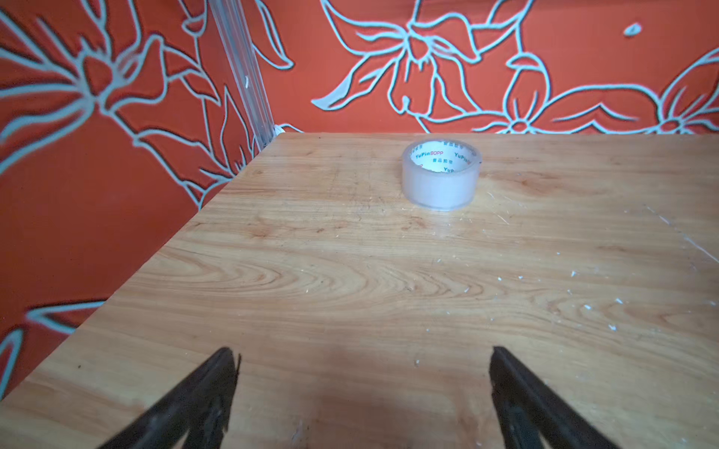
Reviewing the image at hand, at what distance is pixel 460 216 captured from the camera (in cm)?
28.9

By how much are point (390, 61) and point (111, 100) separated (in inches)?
15.11

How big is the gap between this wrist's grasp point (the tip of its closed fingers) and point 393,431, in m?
0.091

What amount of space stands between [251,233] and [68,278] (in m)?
0.170

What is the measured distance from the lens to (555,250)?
242 mm

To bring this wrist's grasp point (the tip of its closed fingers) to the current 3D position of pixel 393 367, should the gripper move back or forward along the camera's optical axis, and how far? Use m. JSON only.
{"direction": "forward", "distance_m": 0.081}

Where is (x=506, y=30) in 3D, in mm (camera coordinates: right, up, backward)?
(219, 269, -387)

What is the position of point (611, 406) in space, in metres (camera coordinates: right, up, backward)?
(0.147, -0.106, -0.150)

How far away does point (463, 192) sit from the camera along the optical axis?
28.8cm

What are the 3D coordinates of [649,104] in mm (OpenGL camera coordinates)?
(463, 171, -407)

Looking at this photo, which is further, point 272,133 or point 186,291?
point 272,133

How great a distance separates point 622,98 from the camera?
0.408 metres

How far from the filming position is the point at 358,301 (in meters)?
0.218

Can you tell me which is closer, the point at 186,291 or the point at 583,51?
the point at 186,291

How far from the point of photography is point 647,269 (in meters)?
0.217

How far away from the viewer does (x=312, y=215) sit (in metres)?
0.315

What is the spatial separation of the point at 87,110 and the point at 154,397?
0.886ft

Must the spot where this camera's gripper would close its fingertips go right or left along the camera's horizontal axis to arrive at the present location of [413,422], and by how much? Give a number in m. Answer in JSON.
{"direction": "right", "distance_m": 0.030}

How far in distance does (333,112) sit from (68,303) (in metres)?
0.440

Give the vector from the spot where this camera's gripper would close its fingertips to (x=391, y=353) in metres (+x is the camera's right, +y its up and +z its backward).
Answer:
(0.020, -0.043, -0.089)

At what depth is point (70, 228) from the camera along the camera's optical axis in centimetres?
24.7

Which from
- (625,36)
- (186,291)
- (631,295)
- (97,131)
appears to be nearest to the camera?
(631,295)

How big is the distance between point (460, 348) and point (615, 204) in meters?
0.257

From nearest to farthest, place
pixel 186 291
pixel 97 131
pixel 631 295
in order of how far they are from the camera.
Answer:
pixel 631 295 < pixel 186 291 < pixel 97 131

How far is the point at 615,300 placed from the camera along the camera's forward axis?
0.653 ft
